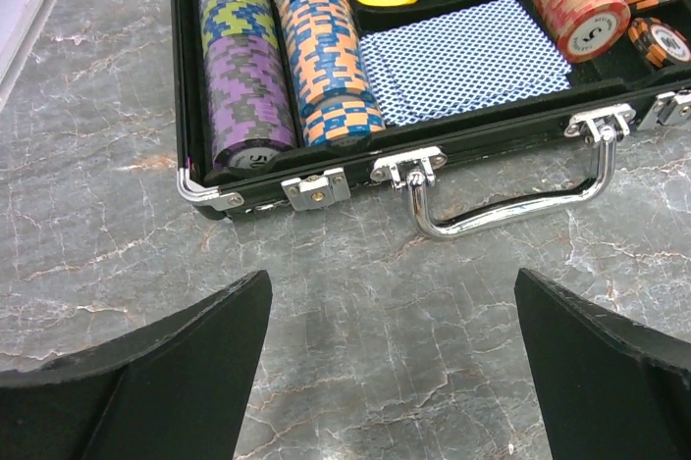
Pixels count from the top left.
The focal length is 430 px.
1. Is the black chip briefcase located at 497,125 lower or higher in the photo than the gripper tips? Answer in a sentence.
The black chip briefcase located at 497,125 is higher in the photo.
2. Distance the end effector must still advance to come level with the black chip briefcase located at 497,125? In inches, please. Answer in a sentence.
The approach-axis offset between the TCP and the black chip briefcase located at 497,125 is 3.2 in.
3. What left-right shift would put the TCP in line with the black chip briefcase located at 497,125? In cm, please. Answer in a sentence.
For the fingers to line up with the black chip briefcase located at 497,125, the hand should shift 4.7 cm right.
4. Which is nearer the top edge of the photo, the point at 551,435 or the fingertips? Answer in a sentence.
The fingertips are nearer the top of the photo than the point at 551,435.
